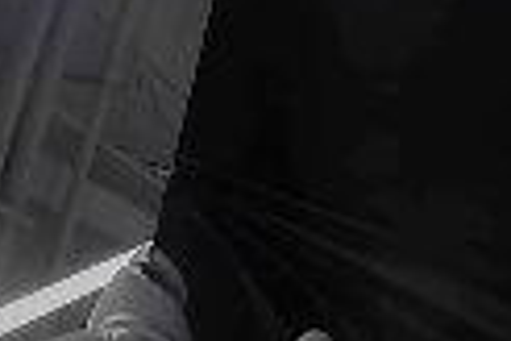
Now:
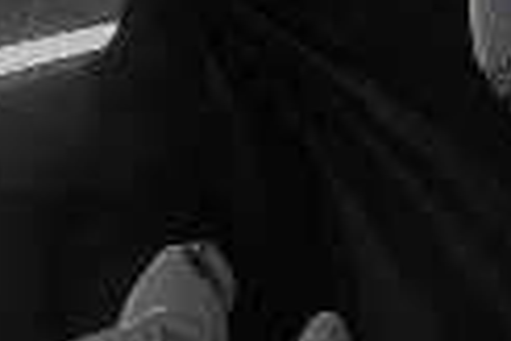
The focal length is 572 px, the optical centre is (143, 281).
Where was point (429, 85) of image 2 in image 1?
[471, 256]
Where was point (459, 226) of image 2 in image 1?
out of view
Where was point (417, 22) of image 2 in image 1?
[448, 196]
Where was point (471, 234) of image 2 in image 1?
out of view
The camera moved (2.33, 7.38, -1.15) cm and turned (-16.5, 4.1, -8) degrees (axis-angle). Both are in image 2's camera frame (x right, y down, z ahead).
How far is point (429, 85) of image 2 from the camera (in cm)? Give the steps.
In image 1: (471, 256)
Lens distortion: too large to triangulate
Depth ≈ 117.7 cm
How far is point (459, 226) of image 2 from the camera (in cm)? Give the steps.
In image 1: out of view, so can't triangulate
Depth ≈ 103.2 cm
